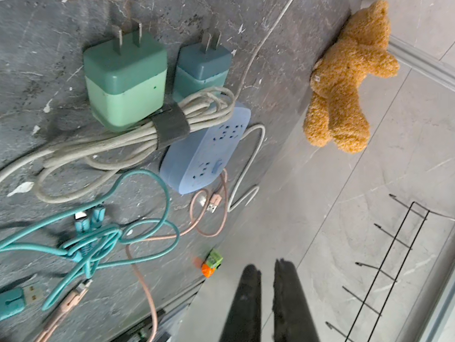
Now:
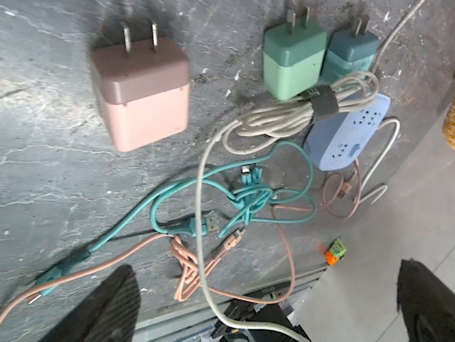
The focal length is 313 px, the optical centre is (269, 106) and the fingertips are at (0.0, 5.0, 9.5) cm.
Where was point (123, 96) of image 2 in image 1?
out of view
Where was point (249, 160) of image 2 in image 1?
[87, 202]
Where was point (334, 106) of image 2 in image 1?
[185, 128]
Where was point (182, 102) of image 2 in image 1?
out of view
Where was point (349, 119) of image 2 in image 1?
[209, 136]
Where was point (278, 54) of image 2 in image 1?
[102, 80]
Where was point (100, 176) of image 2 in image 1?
out of view
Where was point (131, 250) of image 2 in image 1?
out of view
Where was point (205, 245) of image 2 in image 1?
[25, 322]
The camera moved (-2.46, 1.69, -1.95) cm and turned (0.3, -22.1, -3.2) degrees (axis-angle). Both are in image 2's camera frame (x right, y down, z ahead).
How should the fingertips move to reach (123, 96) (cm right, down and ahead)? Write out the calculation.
Same point in image 1: out of view, so can't triangulate
Estimated depth ≈ 14.2 cm
Right of the camera = (x - centre x) × depth / focal length = (123 - 269) × 14.2 / 313 = -6.6 cm
Down from the camera = (y - centre y) × depth / focal length = (96 - 106) × 14.2 / 313 = -0.5 cm
Offset = (right, down, depth) - fingertips = (-6.6, -0.5, 14.2) - (0.0, 5.0, 9.5) = (-6.6, -5.5, 4.7) cm
Would the fingertips close on that exact spot? no
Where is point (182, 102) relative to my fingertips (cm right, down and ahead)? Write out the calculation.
Same point in image 1: out of view, so can't triangulate
Estimated depth ≈ 16.7 cm
Right of the camera = (x - centre x) × depth / focal length = (182 - 269) × 16.7 / 313 = -4.6 cm
Down from the camera = (y - centre y) × depth / focal length = (102 - 106) × 16.7 / 313 = -0.2 cm
Offset = (right, down, depth) - fingertips = (-4.6, -0.2, 16.7) - (0.0, 5.0, 9.5) = (-4.6, -5.2, 7.2) cm
Would the fingertips close on that exact spot? no
